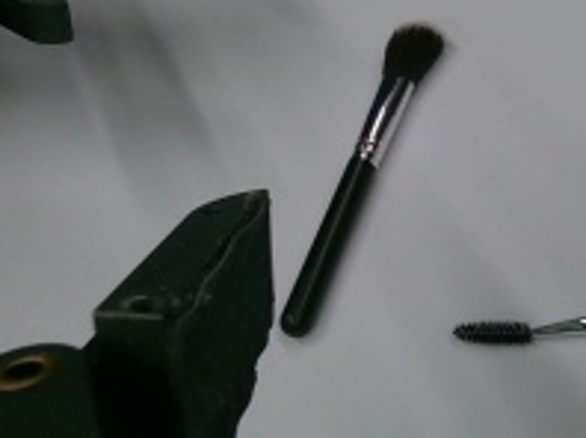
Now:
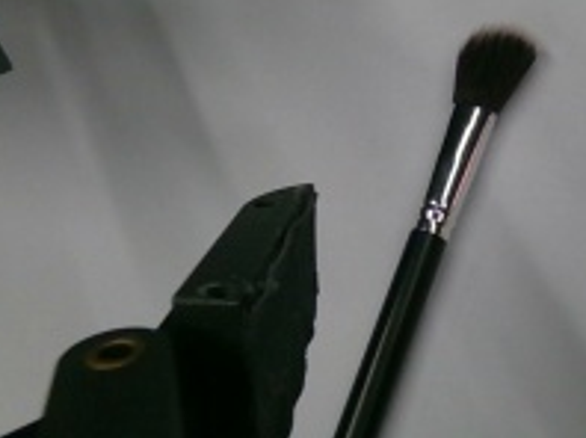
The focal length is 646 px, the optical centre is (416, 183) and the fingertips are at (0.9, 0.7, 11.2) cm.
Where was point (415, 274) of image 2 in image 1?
[350, 187]
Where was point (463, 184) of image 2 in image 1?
[388, 130]
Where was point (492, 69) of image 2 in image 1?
[410, 53]
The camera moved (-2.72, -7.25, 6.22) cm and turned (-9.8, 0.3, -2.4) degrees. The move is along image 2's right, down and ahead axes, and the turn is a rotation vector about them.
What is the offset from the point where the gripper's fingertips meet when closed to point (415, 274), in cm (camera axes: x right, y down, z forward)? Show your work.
Same point in image 1: (350, 187)
Lens distortion: small
Corrected for the turn = (350, 187) rotated by (9.8, -0.3, 2.4) degrees = (348, 73)
Disparity in y = 73 − 274 = -201 px
Pixels from centre = 73 − 183 = -110 px
Depth = (focal length × move down − pixels from centre × move ahead) ÷ disparity = (646 × (-7.25) − (-110) × 6.22) ÷ (-201) = (-4683.5 − (-684.2)) ÷ (-201) = -3999.3 ÷ (-201) = 19.9 cm
Right of the camera = (x − centre x) × depth ÷ focal length = (415 − 416) × 19.9 ÷ 646 = 0.0 cm
Down from the camera = (y − centre y) × depth ÷ focal length = (274 − 183) × 19.9 ÷ 646 = 2.8 cm
From the fingertips = (right, down, depth) − fingertips = (0.0, 2.8, 19.9) − (0.9, 0.7, 11.2) = (-0.9, 2.1, 8.7) cm
Between the fingers? no
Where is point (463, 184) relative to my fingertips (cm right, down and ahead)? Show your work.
Same point in image 1: (388, 130)
Lens distortion: small
Corrected for the turn = (388, 130) rotated by (9.8, -0.3, 2.4) degrees = (388, 15)
Disparity in y = 15 − 184 = -169 px
Pixels from centre = 15 − 183 = -168 px
Depth = (focal length × move down − pixels from centre × move ahead) ÷ disparity = (646 × (-7.25) − (-168) × 6.22) ÷ (-169) = (-4683.5 − (-1044.96)) ÷ (-169) = -3638.54 ÷ (-169) = 21.5 cm
Right of the camera = (x − centre x) × depth ÷ focal length = (463 − 416) × 21.5 ÷ 646 = 1.6 cm
Down from the camera = (y − centre y) × depth ÷ focal length = (184 − 183) × 21.5 ÷ 646 = 0.0 cm
From the fingertips = (right, down, depth) − fingertips = (1.6, 0.0, 21.5) − (0.9, 0.7, 11.2) = (0.7, -0.7, 10.3) cm
Between the fingers? no
